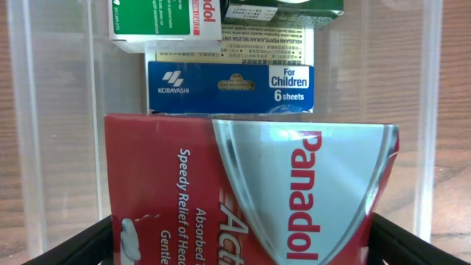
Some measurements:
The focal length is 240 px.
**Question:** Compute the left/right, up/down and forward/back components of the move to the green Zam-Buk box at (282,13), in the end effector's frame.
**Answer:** Right 2.5 centimeters, up 7.4 centimeters and forward 7.1 centimeters.

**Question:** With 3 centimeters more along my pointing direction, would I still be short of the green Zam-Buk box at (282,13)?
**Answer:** Yes.

